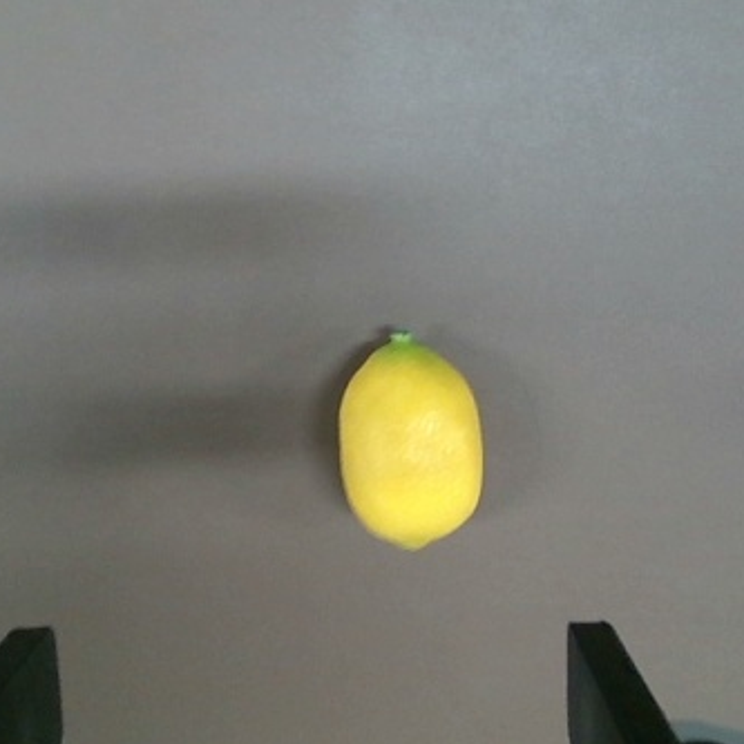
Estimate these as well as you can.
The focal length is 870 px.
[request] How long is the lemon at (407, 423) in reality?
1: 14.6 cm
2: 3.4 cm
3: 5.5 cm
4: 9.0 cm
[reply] 4
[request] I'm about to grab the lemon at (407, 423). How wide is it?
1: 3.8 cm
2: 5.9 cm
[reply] 2
